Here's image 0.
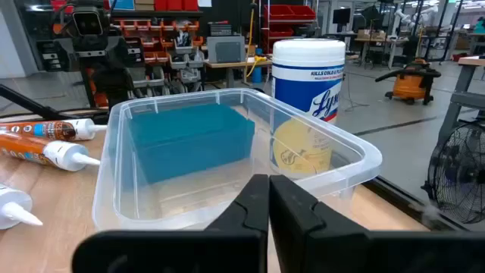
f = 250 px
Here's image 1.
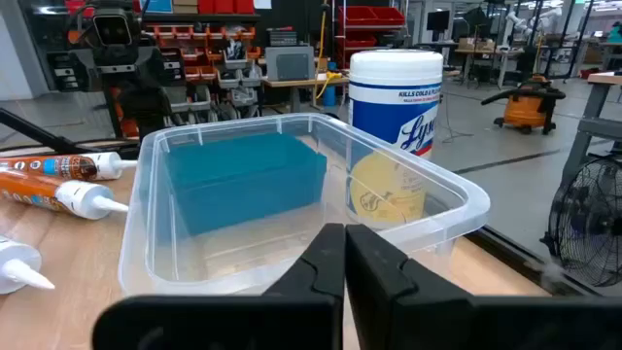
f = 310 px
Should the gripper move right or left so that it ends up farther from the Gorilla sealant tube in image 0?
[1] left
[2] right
2
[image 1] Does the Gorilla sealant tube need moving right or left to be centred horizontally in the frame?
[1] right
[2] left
1
